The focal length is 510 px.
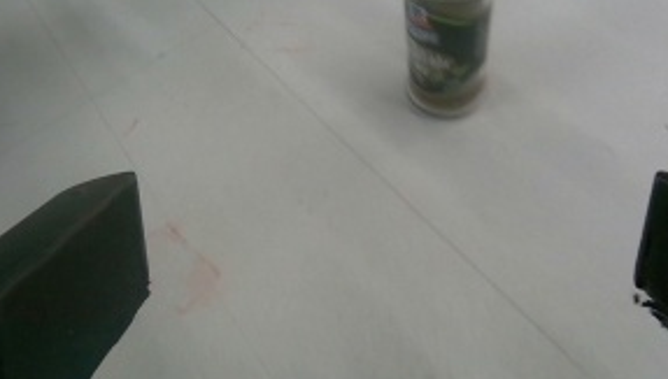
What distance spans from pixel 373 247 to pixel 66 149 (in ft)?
0.60

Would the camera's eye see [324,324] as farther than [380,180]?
No

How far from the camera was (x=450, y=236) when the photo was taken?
221 mm

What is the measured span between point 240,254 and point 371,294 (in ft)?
0.21

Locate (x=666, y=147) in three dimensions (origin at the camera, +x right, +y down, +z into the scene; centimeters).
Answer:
(15.1, -1.9, 22.5)

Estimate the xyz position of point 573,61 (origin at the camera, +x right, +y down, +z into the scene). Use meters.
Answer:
(0.126, -0.067, 0.259)

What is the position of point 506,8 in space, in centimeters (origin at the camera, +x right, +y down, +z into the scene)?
(10.0, -10.6, 28.7)

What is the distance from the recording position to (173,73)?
30.4 cm

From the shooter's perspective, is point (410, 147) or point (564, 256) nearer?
point (564, 256)

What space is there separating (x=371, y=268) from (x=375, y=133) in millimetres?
72

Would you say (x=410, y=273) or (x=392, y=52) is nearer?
(x=410, y=273)

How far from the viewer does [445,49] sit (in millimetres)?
213

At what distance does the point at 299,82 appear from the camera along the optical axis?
28.3 cm

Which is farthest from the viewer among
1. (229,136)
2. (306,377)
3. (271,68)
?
(271,68)

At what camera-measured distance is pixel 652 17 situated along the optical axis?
265 mm

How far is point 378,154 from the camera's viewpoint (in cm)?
24.9

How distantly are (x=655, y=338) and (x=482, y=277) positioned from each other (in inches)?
2.55

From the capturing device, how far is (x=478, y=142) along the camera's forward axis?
0.24 m

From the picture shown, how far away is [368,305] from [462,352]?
0.04 metres

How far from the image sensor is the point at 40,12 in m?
0.35

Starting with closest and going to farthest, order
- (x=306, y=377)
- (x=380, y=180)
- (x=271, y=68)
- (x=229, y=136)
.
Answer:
(x=306, y=377) < (x=380, y=180) < (x=229, y=136) < (x=271, y=68)

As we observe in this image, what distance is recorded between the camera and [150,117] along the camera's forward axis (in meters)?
0.29

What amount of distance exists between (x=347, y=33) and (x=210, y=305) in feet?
0.57
